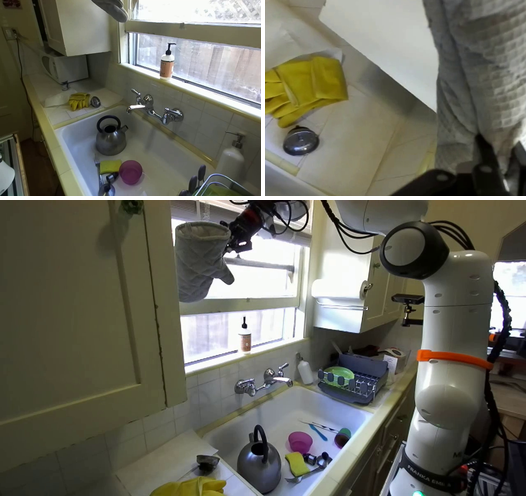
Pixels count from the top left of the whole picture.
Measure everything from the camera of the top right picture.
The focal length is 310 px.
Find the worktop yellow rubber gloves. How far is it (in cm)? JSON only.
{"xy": [312, 83], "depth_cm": 77.4}
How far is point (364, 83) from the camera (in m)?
0.89
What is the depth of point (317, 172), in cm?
77.2
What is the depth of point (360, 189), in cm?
82.0
